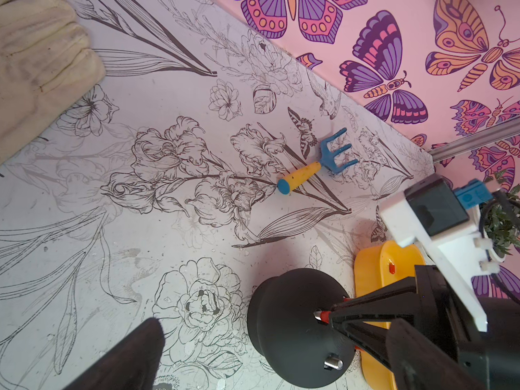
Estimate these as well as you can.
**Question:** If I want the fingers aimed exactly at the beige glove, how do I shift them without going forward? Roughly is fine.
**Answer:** 24 cm left and 10 cm up

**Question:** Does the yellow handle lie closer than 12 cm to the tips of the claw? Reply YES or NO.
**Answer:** NO

